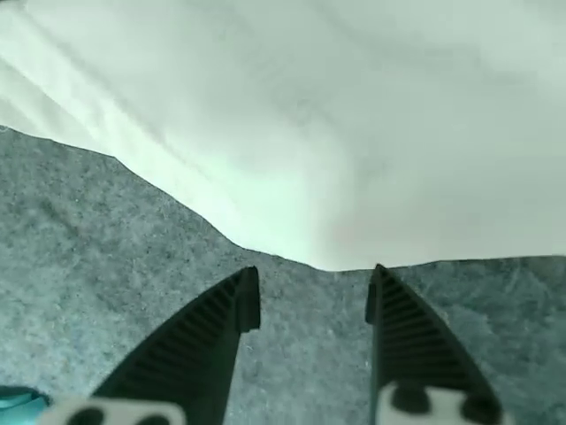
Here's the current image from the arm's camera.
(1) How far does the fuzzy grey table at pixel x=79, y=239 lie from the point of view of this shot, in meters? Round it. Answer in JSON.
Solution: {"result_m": 0.19}
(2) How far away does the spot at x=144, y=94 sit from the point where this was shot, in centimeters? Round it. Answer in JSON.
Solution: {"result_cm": 17}
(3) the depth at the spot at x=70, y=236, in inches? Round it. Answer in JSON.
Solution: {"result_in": 7}
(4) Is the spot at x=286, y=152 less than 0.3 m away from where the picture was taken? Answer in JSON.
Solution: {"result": true}
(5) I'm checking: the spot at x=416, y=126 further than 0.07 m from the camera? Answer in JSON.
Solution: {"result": true}
